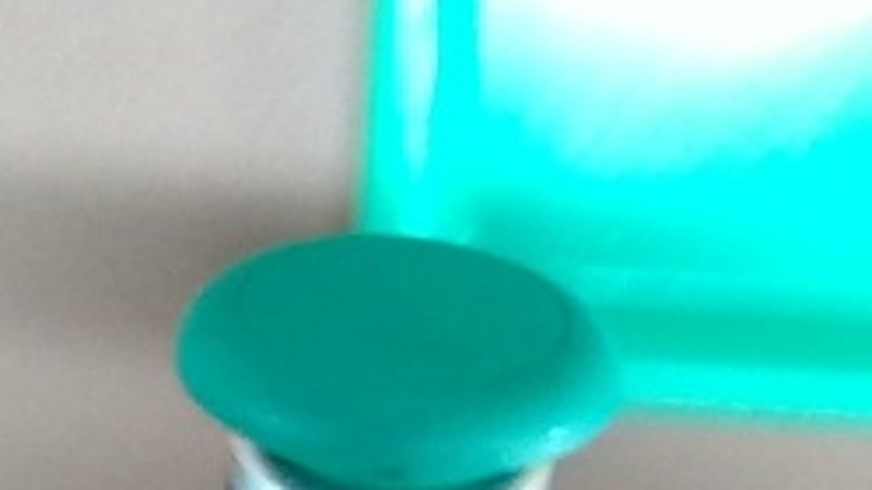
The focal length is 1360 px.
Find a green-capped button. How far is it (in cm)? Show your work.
Location: (407, 372)
Edges: (183, 374), (614, 374)
Span in the image = 614 - 183 = 431 px
Real span ≈ 3.9 cm
Distance from the camera = focal length * real span / span in the image = 1360 * 3.9 / 431 = 12.3 cm
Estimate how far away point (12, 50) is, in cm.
27.8
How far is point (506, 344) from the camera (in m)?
0.125
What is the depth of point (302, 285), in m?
0.132
